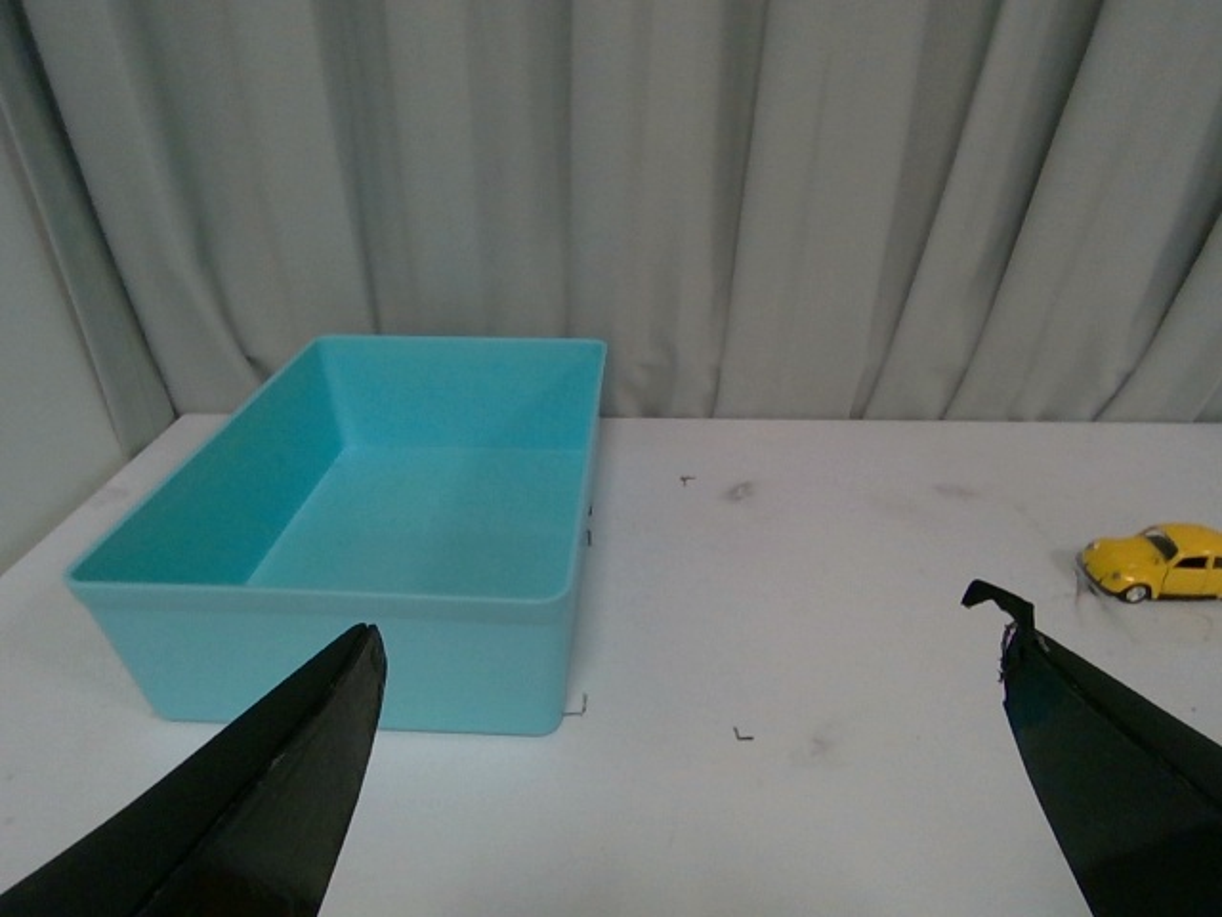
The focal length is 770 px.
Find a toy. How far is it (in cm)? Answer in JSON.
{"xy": [1169, 562], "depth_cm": 46.9}
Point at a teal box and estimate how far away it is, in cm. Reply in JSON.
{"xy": [396, 486], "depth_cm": 60.4}
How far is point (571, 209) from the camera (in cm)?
58.5
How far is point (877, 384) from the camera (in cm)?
66.7
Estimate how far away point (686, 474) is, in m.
0.639
